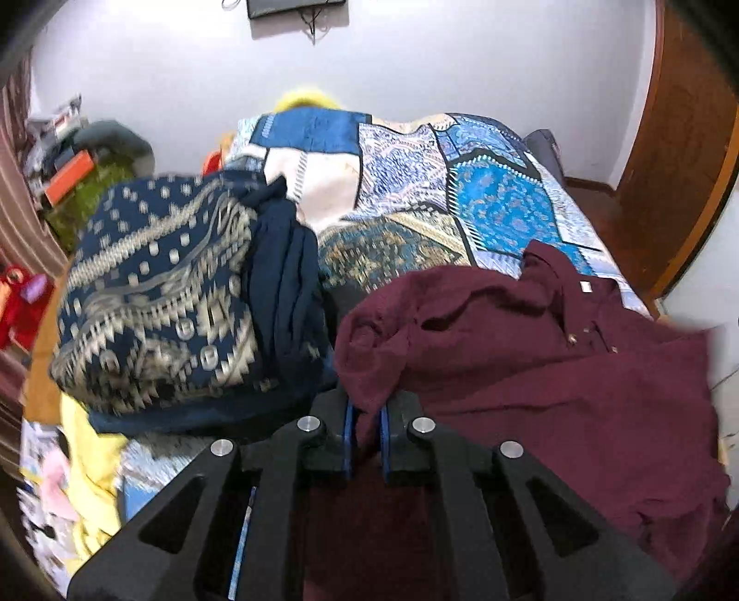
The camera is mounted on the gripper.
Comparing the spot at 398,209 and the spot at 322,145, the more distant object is the spot at 322,145.
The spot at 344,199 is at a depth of 17 inches.
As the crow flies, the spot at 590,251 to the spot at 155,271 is 23 inches.
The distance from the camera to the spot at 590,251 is 15 inches.
